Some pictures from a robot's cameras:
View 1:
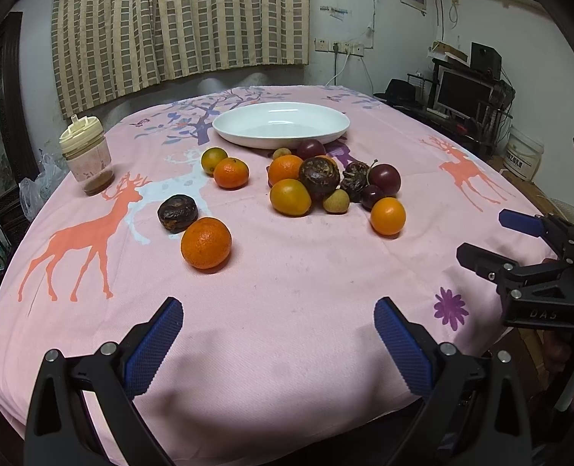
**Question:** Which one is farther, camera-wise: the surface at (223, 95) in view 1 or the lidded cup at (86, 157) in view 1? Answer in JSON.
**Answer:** {"value": "surface at (223, 95) in view 1"}

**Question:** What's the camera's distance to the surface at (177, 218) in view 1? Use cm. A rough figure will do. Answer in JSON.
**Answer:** {"value_cm": 21}

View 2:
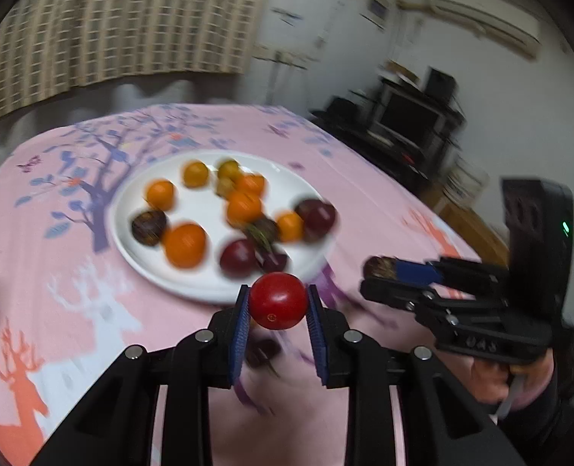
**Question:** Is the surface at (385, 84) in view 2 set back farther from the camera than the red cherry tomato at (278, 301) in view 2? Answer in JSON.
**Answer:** {"value": true}

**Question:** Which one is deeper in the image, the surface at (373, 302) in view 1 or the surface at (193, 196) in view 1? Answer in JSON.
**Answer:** {"value": "surface at (193, 196) in view 1"}

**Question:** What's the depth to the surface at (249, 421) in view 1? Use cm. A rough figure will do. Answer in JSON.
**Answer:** {"value_cm": 10}

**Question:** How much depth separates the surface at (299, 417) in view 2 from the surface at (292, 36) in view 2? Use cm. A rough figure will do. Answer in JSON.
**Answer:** {"value_cm": 80}

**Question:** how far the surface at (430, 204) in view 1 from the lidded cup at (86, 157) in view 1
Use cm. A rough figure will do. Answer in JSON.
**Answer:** {"value_cm": 49}

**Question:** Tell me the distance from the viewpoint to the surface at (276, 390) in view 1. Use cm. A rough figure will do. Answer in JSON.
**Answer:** {"value_cm": 11}

